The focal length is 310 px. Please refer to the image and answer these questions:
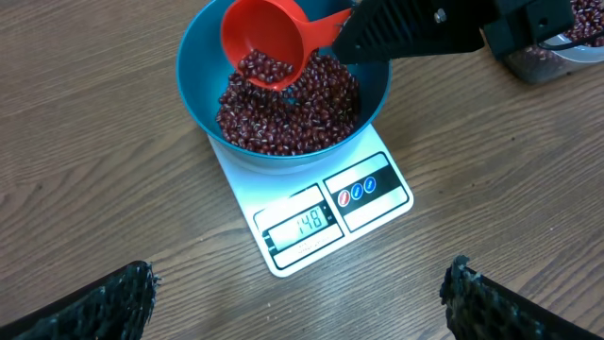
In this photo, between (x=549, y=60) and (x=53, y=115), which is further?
(x=53, y=115)

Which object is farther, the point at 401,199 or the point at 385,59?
the point at 401,199

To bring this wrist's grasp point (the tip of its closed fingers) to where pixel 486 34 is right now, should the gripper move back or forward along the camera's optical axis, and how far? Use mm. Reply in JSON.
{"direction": "forward", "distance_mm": 36}

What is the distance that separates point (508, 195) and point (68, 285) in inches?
17.26

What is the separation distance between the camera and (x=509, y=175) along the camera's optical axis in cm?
32.5

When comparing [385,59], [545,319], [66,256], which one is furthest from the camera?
[66,256]

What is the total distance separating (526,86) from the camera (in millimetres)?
362

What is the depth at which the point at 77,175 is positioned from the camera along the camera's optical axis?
313 millimetres

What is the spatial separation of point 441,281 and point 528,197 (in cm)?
13.4

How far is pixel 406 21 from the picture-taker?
0.168 meters

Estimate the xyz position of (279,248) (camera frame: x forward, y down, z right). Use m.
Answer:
(0.278, 0.070, -0.021)

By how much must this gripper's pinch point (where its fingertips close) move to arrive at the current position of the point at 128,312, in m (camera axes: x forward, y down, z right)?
(-0.011, 0.005, -0.047)

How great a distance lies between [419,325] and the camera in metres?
0.275

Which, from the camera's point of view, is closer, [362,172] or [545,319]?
[545,319]

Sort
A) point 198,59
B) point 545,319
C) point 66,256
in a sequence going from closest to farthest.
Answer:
point 545,319 < point 198,59 < point 66,256

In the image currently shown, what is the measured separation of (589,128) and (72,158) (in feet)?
1.869

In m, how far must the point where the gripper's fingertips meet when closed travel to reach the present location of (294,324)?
0.206

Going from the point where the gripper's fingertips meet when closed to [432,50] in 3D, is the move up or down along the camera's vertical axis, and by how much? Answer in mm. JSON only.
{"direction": "up", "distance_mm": 100}

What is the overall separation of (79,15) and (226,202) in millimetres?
316

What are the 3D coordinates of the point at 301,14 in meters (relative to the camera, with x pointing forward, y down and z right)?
(0.201, -0.103, -0.001)

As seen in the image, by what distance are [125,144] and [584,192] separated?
0.490 m

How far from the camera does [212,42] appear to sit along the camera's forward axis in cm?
27.3

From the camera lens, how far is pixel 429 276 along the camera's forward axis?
289mm

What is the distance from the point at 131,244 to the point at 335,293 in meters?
0.199

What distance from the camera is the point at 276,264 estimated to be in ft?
0.900

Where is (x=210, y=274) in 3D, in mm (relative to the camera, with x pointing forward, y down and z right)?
(285, 96, -86)

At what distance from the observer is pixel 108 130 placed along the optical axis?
33.1cm
